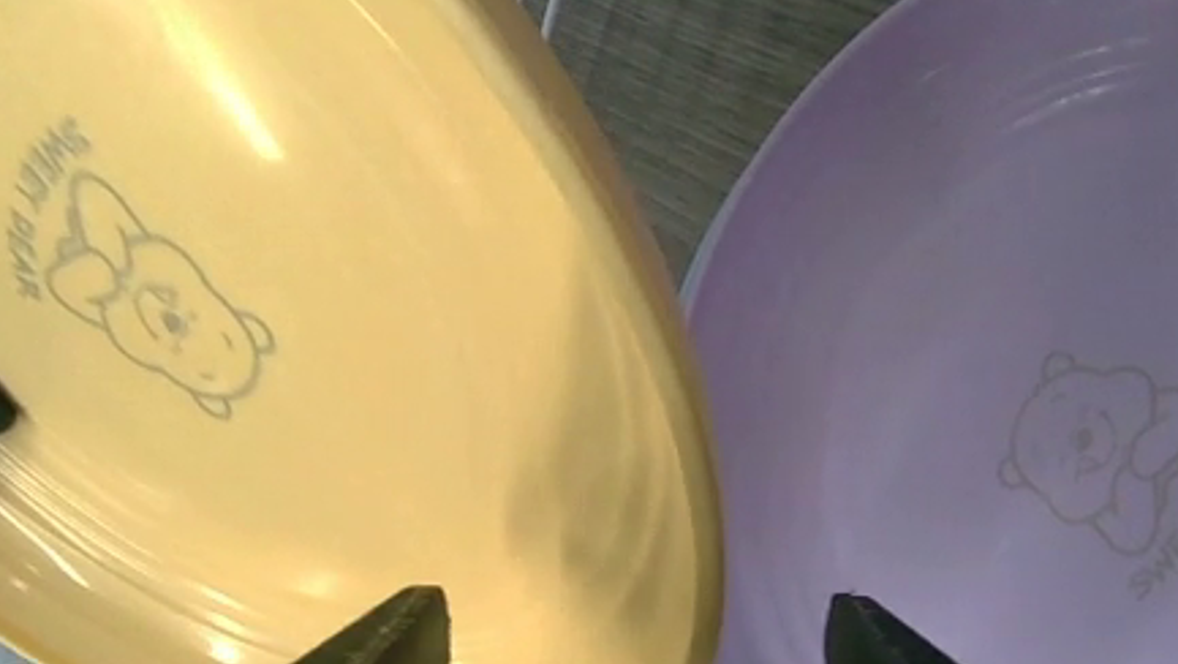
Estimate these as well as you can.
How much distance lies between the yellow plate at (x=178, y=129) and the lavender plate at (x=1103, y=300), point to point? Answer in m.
0.175 meters
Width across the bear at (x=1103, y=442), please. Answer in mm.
34 millimeters
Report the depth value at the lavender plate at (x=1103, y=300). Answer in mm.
218 millimeters
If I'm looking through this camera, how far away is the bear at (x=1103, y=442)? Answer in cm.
21.9 centimeters
